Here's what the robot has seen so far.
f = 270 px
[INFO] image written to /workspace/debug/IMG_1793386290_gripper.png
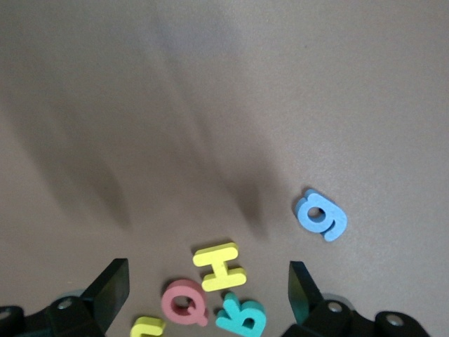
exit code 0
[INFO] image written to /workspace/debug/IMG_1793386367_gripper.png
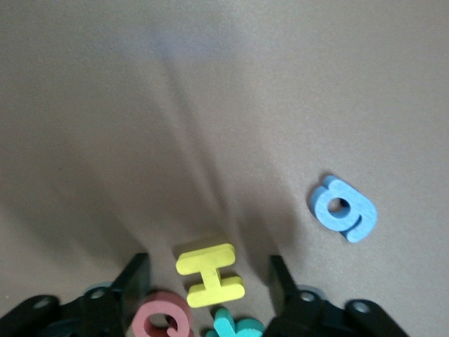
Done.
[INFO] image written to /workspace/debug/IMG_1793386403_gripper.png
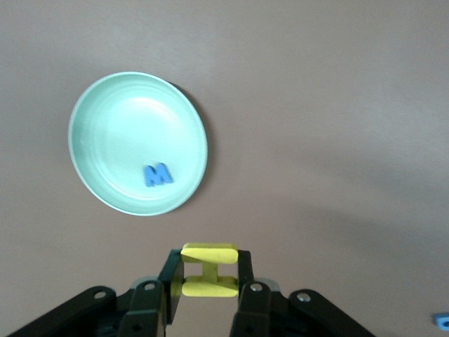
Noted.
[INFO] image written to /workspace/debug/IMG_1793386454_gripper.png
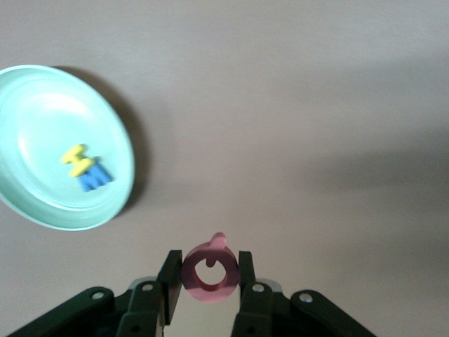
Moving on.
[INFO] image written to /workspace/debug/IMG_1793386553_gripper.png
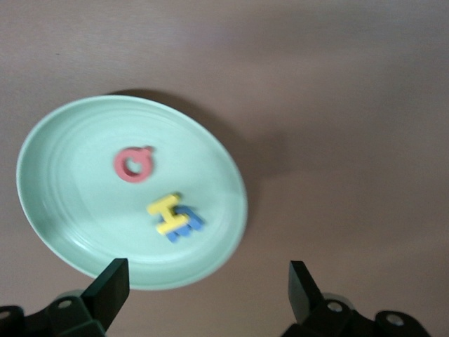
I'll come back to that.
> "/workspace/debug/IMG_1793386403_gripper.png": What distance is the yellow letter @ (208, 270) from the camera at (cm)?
14.9 cm
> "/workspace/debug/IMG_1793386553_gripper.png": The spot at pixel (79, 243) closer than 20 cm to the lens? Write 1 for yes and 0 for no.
0
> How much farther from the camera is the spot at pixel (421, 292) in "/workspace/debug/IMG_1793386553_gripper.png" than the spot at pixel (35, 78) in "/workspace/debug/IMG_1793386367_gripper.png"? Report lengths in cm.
18.6 cm
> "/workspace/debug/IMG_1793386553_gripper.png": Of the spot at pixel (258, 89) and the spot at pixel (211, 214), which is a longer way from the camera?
The spot at pixel (211, 214)
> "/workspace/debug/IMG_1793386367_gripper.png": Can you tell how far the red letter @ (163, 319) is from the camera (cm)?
15.7 cm
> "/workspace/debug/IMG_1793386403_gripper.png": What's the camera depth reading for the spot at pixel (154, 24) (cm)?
35.6 cm
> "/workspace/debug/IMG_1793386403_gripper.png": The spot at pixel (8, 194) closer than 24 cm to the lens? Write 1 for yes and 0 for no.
0
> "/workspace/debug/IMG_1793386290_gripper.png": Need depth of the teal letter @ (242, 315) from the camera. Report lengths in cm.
19.3 cm
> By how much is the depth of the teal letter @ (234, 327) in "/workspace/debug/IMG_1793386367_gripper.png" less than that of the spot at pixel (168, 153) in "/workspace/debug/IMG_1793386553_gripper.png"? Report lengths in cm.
8.9 cm
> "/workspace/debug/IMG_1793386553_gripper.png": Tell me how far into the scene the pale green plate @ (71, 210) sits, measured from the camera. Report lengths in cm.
26.6 cm
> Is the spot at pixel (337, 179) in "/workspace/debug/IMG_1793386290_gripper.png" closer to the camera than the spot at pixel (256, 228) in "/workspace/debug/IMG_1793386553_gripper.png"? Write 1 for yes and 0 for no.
1
